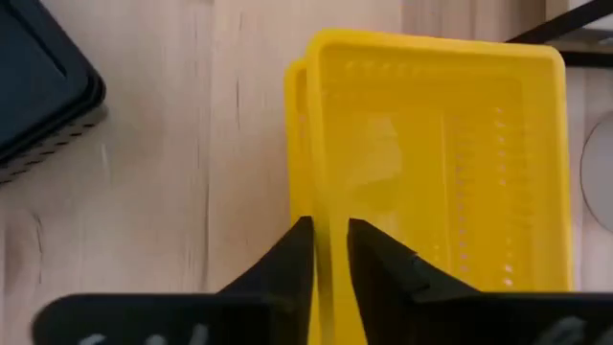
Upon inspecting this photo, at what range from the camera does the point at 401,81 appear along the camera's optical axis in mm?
133

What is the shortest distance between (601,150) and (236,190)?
0.249 meters

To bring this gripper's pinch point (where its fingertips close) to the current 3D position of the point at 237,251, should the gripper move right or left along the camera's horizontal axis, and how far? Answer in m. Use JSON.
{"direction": "left", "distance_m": 0.047}

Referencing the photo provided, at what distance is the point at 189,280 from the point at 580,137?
273 mm

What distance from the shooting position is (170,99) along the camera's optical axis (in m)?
0.160

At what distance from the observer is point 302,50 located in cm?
17.6

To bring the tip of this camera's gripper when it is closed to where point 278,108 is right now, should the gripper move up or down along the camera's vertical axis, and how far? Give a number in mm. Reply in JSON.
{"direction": "up", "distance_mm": 55}

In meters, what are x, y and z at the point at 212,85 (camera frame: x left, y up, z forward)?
(0.049, 0.047, 0.165)

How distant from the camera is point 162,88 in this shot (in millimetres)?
159

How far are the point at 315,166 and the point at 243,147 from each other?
0.264ft

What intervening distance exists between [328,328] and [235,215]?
0.089 metres

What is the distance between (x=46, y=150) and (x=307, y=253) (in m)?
0.133

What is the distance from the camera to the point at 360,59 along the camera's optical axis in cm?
11.3

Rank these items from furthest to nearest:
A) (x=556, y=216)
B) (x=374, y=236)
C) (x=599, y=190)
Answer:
(x=599, y=190)
(x=556, y=216)
(x=374, y=236)

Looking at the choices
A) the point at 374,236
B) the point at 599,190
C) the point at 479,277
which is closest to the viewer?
the point at 374,236

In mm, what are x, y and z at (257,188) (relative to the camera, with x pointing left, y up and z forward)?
(26, -8, 170)

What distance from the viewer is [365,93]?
0.461 feet

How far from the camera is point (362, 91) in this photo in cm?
13.9

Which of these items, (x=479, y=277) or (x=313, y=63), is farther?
(x=479, y=277)

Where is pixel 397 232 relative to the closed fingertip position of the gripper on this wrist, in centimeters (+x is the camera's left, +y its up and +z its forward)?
(-3.7, -1.1, 4.9)

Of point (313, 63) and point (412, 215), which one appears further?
point (412, 215)

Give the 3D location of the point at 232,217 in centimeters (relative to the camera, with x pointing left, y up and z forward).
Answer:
(3.9, -2.3, 16.7)

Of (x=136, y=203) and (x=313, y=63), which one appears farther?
(x=136, y=203)

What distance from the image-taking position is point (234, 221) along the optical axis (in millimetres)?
167

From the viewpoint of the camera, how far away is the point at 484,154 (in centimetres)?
15.4

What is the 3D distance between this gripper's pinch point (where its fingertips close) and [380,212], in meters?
0.054

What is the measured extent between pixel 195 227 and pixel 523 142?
164 millimetres
